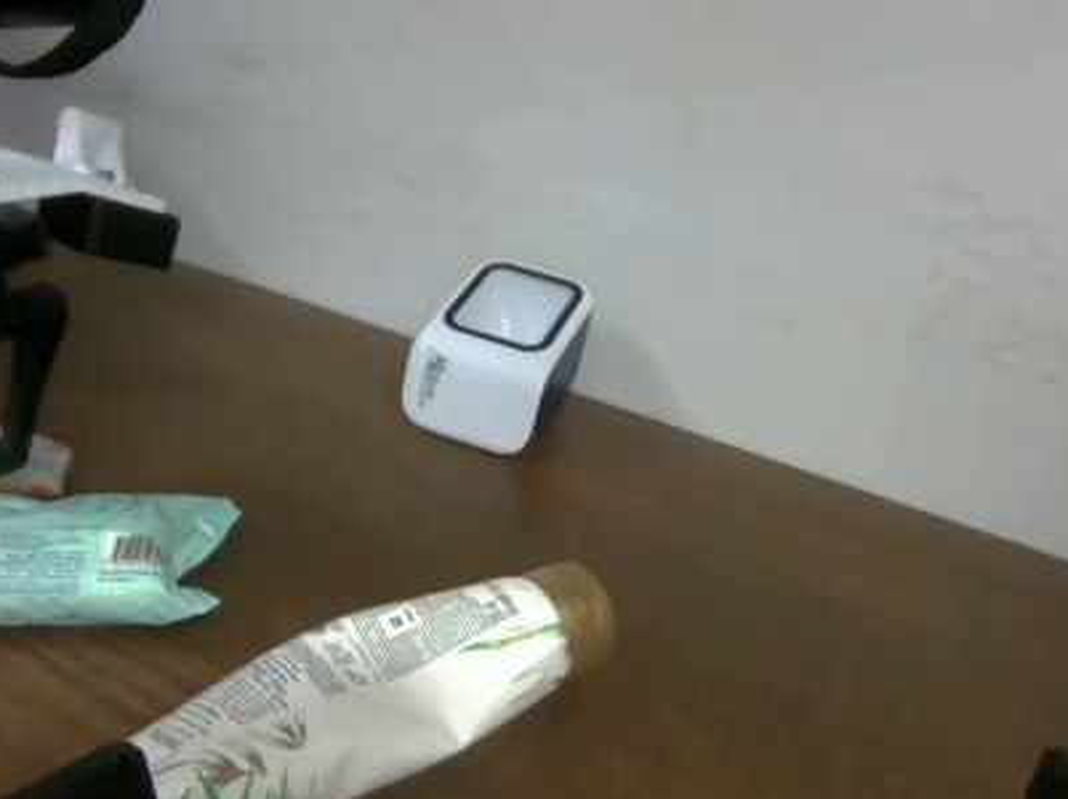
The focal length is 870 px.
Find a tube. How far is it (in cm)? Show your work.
Position in the image: (392, 683)
Endpoints: (337, 621), (406, 774)
Size in pixels = √((406 − 337)² + (774 − 621)²) = 168 px
Physical size ≈ 6.0 cm
Distance from the camera = focal length × physical size / size in pixels = 870 × 6.0 / 168 = 31.1 cm
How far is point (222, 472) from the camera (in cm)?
47.1
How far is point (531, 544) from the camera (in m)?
0.468
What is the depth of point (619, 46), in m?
0.564
